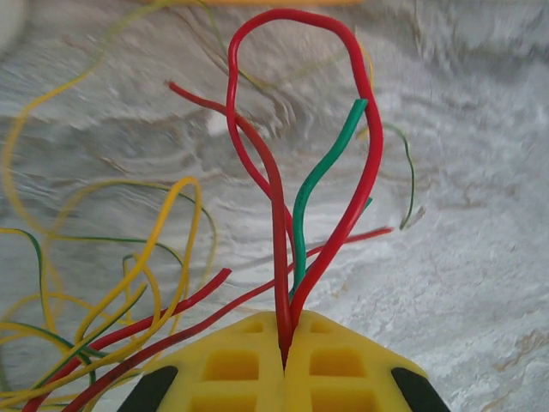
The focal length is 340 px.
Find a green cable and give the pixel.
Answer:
(312,184)

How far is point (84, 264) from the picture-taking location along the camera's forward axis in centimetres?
16.7

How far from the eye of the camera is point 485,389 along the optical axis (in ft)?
0.72

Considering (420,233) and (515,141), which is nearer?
(420,233)

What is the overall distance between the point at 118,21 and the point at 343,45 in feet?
0.52

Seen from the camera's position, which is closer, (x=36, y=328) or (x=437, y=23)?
(x=36, y=328)

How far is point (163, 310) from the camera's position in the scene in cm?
17.3

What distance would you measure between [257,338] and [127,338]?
0.12m

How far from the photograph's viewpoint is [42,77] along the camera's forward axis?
184 millimetres

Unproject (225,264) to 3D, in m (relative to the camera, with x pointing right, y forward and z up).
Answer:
(-0.030, 0.188, -0.033)

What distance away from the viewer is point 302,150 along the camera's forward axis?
223 millimetres

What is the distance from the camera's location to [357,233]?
220mm

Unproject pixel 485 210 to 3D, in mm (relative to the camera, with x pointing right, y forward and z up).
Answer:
(160, 259, -3)

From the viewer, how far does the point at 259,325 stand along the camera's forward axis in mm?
82

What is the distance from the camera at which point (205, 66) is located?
217mm

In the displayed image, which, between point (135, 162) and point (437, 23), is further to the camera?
point (437, 23)

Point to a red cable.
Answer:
[365,171]

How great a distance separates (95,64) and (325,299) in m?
0.19

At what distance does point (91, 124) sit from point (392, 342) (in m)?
0.22
